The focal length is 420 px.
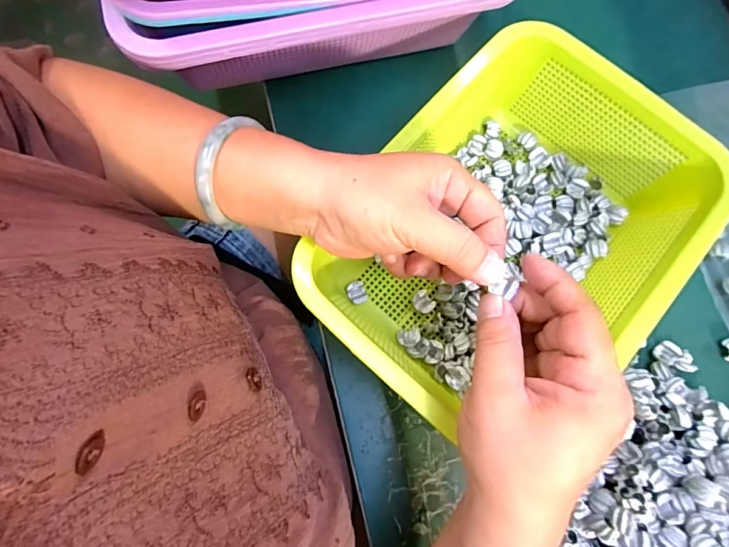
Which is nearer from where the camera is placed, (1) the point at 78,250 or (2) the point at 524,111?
(1) the point at 78,250

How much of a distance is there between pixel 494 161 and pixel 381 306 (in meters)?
0.153

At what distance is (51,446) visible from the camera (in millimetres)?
126

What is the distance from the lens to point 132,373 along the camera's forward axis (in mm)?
155

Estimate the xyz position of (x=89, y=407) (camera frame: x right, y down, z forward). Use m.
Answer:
(-0.095, 0.046, 0.138)

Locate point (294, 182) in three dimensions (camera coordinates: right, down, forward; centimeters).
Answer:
(-3.8, -4.9, 21.7)

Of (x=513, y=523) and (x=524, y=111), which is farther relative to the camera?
(x=524, y=111)

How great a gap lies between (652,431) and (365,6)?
353 millimetres

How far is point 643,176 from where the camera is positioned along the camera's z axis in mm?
334

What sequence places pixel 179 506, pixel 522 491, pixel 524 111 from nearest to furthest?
1. pixel 179 506
2. pixel 522 491
3. pixel 524 111

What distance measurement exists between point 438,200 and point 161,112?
16.8 cm

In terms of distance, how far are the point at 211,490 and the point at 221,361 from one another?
53 mm

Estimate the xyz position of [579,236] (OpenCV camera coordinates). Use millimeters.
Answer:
(166, -30, 340)

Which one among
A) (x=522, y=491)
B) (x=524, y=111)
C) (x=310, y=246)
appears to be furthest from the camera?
(x=524, y=111)

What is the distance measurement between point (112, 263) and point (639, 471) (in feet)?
1.096

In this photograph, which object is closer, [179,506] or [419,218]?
[179,506]

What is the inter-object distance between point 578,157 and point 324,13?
233 mm

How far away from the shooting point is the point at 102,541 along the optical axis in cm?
14.0

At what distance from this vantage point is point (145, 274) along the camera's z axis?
0.182 m

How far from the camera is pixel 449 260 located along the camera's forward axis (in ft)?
0.678

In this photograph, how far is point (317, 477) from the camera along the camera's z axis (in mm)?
232

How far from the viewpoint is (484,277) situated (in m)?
0.211

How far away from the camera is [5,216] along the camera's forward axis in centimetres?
15.3
